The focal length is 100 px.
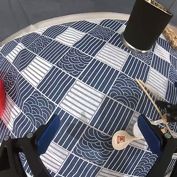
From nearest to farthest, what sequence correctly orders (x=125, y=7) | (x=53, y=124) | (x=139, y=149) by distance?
(x=53, y=124) < (x=139, y=149) < (x=125, y=7)

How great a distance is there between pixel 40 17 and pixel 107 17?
0.28 meters

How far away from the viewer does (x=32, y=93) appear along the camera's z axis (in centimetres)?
20.7

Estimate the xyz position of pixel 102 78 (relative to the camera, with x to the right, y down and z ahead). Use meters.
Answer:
(0.032, -0.024, 0.222)

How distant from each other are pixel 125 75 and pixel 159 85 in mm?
111

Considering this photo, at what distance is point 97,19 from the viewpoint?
307 mm

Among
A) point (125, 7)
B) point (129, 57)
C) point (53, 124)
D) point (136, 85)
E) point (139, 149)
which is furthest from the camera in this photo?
point (125, 7)

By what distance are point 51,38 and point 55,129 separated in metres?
0.28

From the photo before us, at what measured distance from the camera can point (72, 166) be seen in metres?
0.15

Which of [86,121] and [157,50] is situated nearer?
[86,121]

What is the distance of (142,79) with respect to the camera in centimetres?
22.2

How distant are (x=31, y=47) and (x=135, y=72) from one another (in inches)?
12.90

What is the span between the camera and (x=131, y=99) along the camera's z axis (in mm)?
205

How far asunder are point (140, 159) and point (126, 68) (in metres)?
0.23

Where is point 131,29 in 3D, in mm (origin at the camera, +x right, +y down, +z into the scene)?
(115, -163, 211)

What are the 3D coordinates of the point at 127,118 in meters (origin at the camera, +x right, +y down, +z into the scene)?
(0.084, 0.066, 0.191)

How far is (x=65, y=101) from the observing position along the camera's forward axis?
0.663 ft

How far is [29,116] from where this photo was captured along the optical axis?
0.19 meters

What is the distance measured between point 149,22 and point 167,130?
11.03 inches

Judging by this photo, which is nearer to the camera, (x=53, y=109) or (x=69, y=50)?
(x=53, y=109)

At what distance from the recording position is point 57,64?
0.23m

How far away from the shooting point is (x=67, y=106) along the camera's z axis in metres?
0.20

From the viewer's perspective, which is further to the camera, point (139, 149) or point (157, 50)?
point (157, 50)
